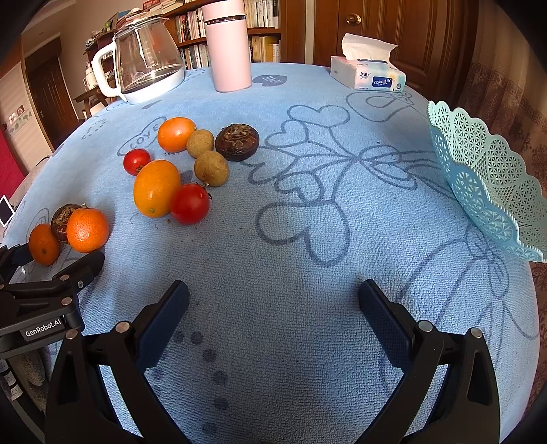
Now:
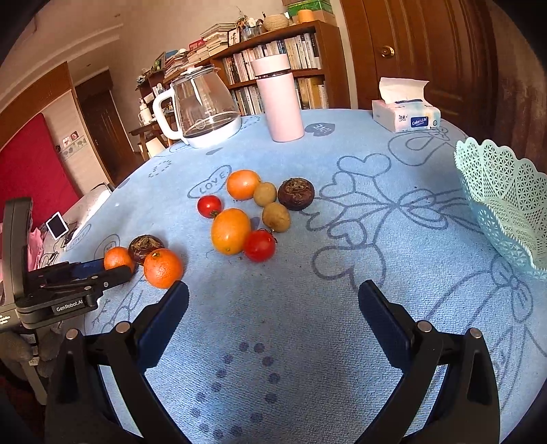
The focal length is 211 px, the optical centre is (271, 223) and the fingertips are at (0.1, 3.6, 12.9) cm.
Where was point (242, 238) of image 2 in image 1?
[168, 195]
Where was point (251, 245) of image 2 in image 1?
[179, 203]
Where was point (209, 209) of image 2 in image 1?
[136, 165]
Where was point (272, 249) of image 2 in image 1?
[206, 207]
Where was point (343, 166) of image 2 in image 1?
[294, 114]
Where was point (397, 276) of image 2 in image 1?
[364, 241]
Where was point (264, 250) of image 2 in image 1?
[196, 209]
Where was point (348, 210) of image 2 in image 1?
[299, 161]
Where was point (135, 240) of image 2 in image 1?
[57, 212]
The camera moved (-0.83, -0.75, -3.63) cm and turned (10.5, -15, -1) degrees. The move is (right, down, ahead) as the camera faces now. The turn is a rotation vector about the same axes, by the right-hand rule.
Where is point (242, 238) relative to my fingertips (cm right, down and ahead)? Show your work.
Same point in image 1: (168, 195)
Lens distortion: too large to triangulate
Estimated depth ≈ 18.2 cm
Right of the camera = (x - centre x) * depth / focal length = (242 - 271) * 18.2 / 211 = -2.5 cm
Down from the camera = (y - centre y) * depth / focal length = (238 - 223) * 18.2 / 211 = 1.3 cm
From the fingertips = (right, down, depth) - fingertips = (-2.5, 1.3, 18.2) - (0.1, 3.6, 12.9) = (-2.6, -2.3, 5.3) cm
Between the fingers? no
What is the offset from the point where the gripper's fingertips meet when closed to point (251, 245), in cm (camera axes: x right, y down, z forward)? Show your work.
Same point in image 1: (179, 203)
Lens distortion: too large to triangulate
Estimated depth ≈ 17.4 cm
Right of the camera = (x - centre x) * depth / focal length = (251 - 271) * 17.4 / 211 = -1.6 cm
Down from the camera = (y - centre y) * depth / focal length = (245 - 223) * 17.4 / 211 = 1.8 cm
From the fingertips = (right, down, depth) - fingertips = (-1.6, 1.8, 17.4) - (0.1, 3.6, 12.9) = (-1.7, -1.8, 4.5) cm
Between the fingers? no
